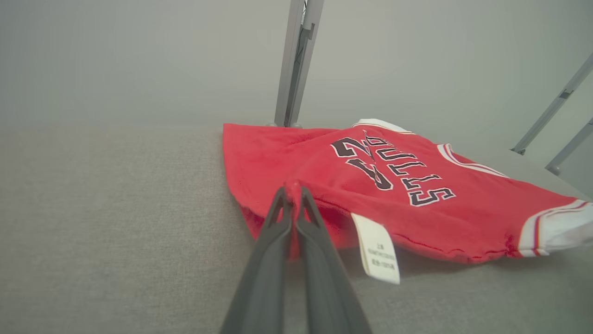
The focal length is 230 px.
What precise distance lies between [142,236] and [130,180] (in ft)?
0.26

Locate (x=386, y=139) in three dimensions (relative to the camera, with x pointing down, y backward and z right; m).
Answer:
(-0.064, -0.390, 0.154)

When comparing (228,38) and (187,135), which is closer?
(187,135)

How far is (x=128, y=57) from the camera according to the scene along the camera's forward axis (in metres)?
0.51

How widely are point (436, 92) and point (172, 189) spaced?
0.81m

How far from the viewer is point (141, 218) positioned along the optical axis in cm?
19.3

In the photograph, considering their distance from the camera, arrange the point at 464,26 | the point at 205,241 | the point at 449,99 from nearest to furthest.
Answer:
the point at 205,241 → the point at 464,26 → the point at 449,99

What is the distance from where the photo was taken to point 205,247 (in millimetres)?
183

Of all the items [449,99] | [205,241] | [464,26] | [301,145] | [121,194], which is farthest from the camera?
[449,99]

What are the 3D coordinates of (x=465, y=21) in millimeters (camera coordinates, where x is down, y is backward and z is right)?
(-425, -594, 461)

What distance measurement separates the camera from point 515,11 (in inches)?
23.41

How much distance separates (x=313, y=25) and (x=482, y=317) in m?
0.62

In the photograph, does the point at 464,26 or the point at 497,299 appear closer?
the point at 497,299

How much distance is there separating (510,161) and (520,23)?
0.47 meters

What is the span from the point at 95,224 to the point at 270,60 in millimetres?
524

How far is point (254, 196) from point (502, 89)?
3.244 feet

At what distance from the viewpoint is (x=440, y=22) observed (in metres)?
0.59

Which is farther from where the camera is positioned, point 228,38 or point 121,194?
point 228,38

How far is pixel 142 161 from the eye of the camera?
10.07 inches

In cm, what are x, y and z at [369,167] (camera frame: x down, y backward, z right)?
(-1.1, -27.6, 8.9)

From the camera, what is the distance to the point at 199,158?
10.87 inches

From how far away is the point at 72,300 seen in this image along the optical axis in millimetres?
138

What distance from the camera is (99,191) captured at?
8.23 inches
